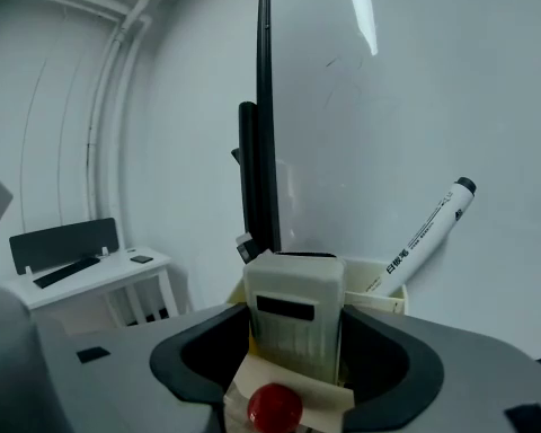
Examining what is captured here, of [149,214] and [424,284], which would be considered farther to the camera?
[149,214]

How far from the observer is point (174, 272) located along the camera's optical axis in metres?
1.140

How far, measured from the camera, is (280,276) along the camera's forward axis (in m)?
0.078

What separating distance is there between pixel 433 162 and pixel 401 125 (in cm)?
3.8

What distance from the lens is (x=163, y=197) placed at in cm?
107.0

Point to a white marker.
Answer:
[426, 231]

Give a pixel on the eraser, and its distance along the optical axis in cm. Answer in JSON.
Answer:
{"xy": [293, 283], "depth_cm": 7.5}

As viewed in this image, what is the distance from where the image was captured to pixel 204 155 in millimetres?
803

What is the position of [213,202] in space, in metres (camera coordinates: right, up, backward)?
(-0.269, 0.066, -0.800)

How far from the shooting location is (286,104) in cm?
15.2

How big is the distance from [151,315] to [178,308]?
1.075 feet

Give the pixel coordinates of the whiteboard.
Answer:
[468, 89]

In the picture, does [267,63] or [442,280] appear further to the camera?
[267,63]

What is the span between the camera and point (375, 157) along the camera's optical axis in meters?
0.116

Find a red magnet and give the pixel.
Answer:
(274, 409)

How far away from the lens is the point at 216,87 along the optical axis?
727 millimetres

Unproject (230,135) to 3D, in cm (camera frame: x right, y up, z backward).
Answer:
(-17.8, 34.5, -70.0)

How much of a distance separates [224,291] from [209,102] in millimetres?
973

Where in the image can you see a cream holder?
[384,267]

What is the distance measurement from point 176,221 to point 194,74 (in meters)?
0.891

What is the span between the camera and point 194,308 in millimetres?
1092

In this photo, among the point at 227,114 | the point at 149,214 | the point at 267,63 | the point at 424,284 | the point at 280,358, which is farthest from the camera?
the point at 149,214
